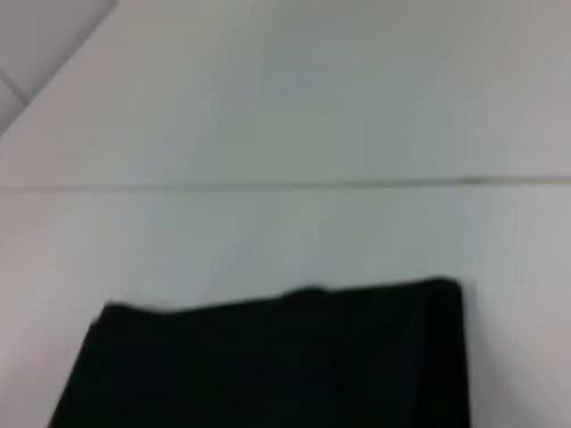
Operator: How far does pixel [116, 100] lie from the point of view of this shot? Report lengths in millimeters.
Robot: approx. 719 millimeters
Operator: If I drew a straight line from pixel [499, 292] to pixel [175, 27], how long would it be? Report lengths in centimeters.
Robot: approx. 65.3 centimeters
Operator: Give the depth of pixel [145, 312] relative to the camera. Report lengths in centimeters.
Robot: approx. 41.2 centimeters
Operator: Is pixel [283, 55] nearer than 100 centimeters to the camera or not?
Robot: yes
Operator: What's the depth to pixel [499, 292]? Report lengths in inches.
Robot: approx. 11.9 inches
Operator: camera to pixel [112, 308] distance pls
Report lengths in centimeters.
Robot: approx. 43.3 centimeters
